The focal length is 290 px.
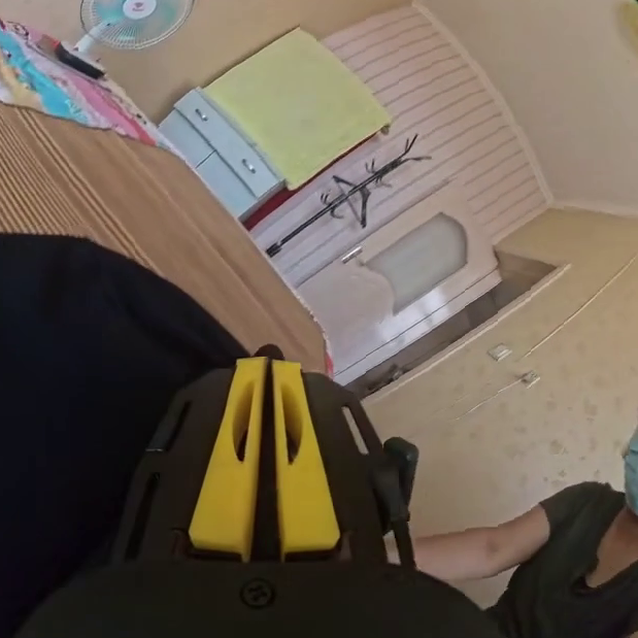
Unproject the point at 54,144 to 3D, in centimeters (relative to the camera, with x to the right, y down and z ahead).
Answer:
(-39.5, -30.4, 29.4)

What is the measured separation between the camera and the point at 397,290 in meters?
2.647

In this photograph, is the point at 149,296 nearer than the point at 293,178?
Yes

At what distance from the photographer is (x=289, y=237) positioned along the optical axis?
7.585ft

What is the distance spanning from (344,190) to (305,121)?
60.8 centimetres

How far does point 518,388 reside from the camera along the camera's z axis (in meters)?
1.263

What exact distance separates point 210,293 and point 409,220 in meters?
2.333

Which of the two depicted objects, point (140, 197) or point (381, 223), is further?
point (381, 223)

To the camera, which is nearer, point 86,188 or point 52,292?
point 52,292

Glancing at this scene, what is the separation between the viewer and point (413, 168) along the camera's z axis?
2.300 meters

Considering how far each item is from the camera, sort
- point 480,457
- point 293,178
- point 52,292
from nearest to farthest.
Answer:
point 52,292 < point 480,457 < point 293,178

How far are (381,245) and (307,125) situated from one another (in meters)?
1.142

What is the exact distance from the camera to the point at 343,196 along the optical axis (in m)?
2.204

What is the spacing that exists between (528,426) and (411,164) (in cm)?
213.1

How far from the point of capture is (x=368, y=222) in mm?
2418

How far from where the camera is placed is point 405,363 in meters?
2.921

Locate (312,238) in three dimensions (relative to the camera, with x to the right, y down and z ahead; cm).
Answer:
(-4.1, -67.9, 243.6)

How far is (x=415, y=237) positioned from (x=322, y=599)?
2719mm

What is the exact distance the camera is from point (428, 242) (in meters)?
2.525

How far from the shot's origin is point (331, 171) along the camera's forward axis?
221.3 cm

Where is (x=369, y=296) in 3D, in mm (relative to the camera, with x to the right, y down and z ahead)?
(457, -210, 2644)

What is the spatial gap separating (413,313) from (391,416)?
1345 millimetres

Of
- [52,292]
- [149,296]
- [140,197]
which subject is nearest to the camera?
[52,292]
